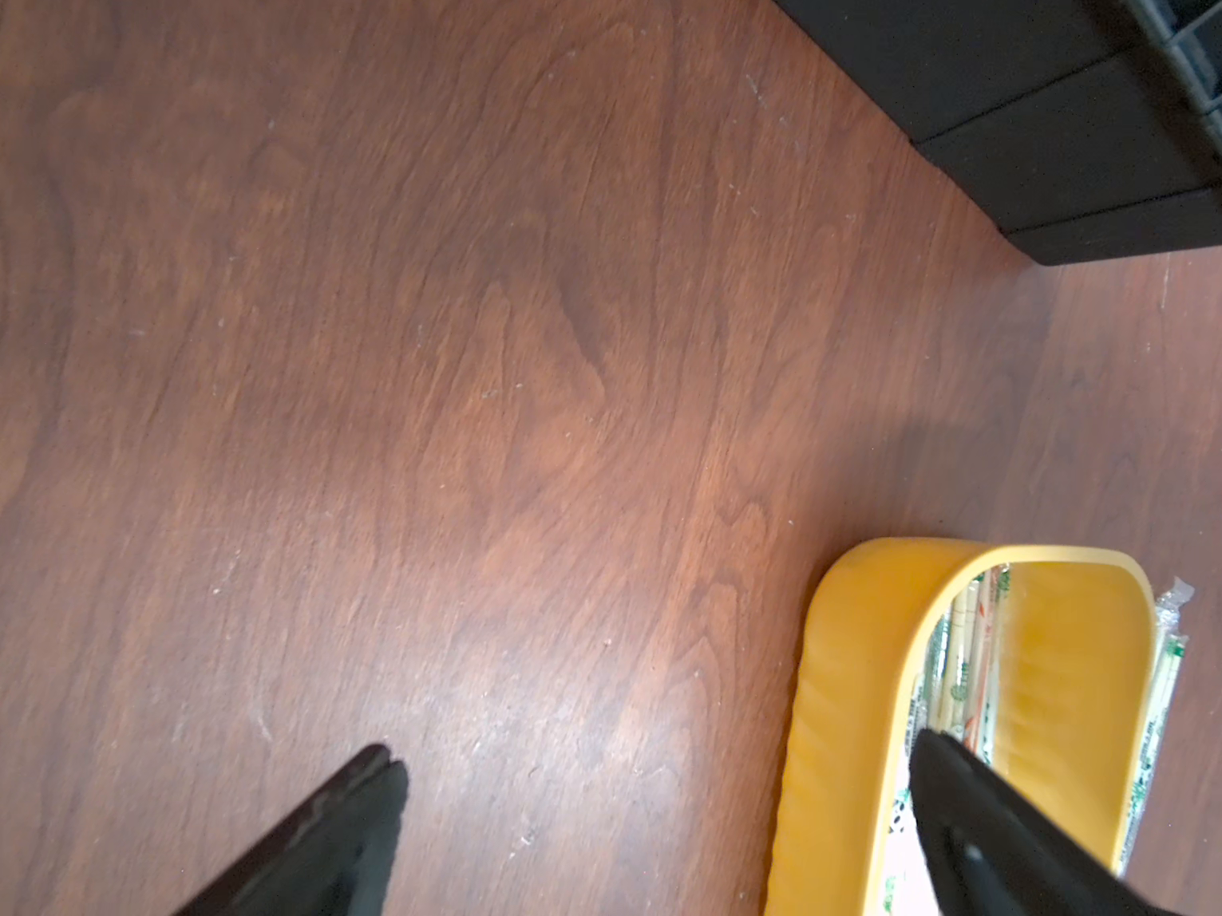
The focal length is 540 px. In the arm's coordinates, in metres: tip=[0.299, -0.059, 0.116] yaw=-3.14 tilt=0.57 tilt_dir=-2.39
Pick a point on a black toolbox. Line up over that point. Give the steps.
Black toolbox: pixel (1146, 106)
Where the gripper would land: (539, 573)
Offset right in the picture ≈ 0.176 m
Offset up in the picture ≈ 0.144 m
Picture right, in the arm's axes = (cos(yaw), sin(yaw)) = (cos(-3.14), sin(-3.14)) = (-1.000, -0.002)
Picture up, in the arm's axes = (-sin(yaw), cos(yaw)) = (0.002, -1.000)
Move = offset right × picture right + offset up × picture up = 0.176 × (-1.000, -0.002) + 0.144 × (0.002, -1.000) = (-0.176, -0.144) m
New position = tip + move = (0.299, -0.059) + (-0.176, -0.144) = (0.123, -0.203) m
Length of the move = √((-0.176)² + (-0.144)²) = 0.227 m
Lined up before the move (within 0.02 m)? 0.227 ≥ 0.02, so no
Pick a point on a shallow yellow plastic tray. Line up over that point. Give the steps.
Shallow yellow plastic tray: pixel (1077, 618)
Where the gripper would land: (539, 573)
Offset right in the picture ≈ 0.253 m
Offset up in the picture ≈ -0.045 m
Picture right, in the arm's axes = (cos(yaw), sin(yaw)) = (cos(-3.14), sin(-3.14)) = (-1.000, -0.002)
Picture up, in the arm's axes = (-sin(yaw), cos(yaw)) = (0.002, -1.000)
Move = offset right × picture right + offset up × picture up = 0.253 × (-1.000, -0.002) + (-0.045) × (0.002, -1.000) = (-0.253, 0.044) m
New position = tip + move = (0.299, -0.059) + (-0.253, 0.044) = (0.046, -0.015) m
Length of the move = √((-0.253)² + 0.044²) = 0.257 m
Lined up before the move (within 0.02 m)? 0.257 ≥ 0.02, so no
